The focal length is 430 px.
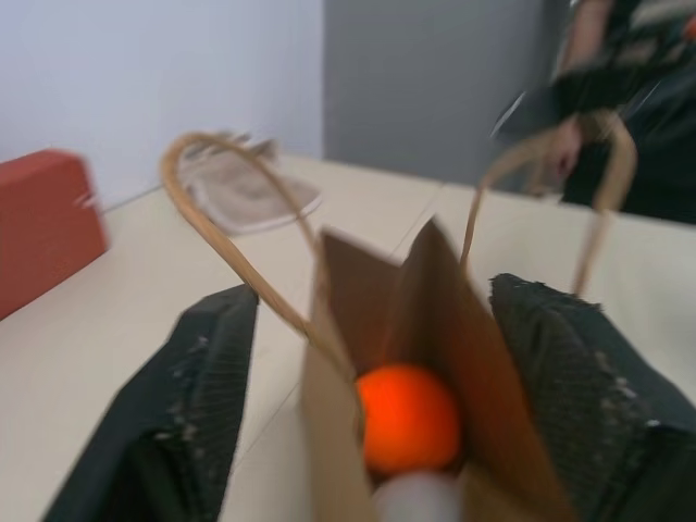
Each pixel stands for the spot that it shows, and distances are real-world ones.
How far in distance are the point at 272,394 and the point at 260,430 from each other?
31mm

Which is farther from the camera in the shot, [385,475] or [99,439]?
[385,475]

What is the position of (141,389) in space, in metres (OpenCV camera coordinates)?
(-0.030, 0.019, 0.062)

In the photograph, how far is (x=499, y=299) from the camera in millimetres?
98

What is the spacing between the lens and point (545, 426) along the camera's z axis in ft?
0.248

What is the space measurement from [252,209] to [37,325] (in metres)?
0.263

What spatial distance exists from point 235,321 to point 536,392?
58mm

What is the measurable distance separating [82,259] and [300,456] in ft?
1.116

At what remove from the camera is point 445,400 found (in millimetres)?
242

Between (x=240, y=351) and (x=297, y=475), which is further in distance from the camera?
(x=297, y=475)

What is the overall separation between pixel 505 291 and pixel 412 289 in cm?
13.5

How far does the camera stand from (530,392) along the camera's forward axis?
81 millimetres

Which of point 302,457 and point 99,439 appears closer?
point 99,439

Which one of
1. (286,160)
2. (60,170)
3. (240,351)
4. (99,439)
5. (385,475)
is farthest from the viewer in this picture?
(286,160)

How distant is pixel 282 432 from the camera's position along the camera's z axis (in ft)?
0.978

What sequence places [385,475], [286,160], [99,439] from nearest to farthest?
[99,439] < [385,475] < [286,160]

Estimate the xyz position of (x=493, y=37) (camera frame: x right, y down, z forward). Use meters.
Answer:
(0.290, -0.452, 0.848)

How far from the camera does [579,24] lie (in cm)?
78.1

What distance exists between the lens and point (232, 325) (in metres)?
0.078

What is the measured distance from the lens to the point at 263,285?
10.2cm

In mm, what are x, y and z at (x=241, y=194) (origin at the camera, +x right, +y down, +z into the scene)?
(-140, -92, 566)

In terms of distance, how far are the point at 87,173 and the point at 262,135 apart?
0.413 metres

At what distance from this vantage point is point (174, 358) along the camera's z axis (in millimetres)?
67
